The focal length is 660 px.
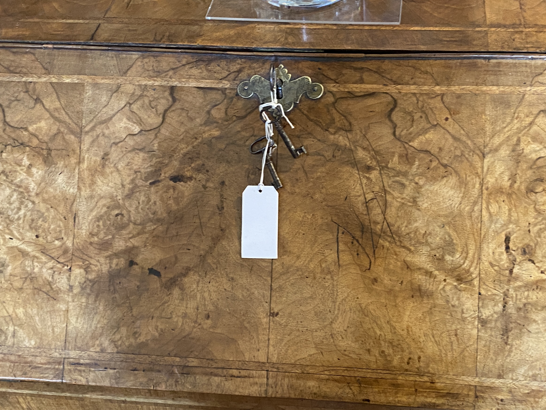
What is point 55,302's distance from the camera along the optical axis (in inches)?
38.8

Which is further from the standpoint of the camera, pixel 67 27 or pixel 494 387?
pixel 67 27

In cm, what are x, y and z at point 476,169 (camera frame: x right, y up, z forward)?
(28, 5, 90)

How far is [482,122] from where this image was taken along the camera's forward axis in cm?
90

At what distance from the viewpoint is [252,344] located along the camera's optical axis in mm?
929

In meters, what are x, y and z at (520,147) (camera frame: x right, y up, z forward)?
(0.34, 0.08, 0.89)

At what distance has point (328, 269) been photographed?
0.92 meters

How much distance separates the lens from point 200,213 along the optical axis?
962mm

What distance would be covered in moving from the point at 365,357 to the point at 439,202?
236 mm

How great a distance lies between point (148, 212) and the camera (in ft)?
3.20

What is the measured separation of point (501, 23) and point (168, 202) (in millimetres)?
553

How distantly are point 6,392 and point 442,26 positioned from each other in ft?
2.79

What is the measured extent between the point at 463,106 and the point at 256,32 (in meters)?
0.33

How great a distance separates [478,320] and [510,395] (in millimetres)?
106

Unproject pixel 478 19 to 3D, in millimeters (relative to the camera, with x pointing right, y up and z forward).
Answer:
(305, 275, 954)

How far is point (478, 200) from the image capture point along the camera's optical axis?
0.89 m

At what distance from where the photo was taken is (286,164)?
951 mm

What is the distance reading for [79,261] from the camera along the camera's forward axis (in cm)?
99

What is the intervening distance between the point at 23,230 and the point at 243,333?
361 mm
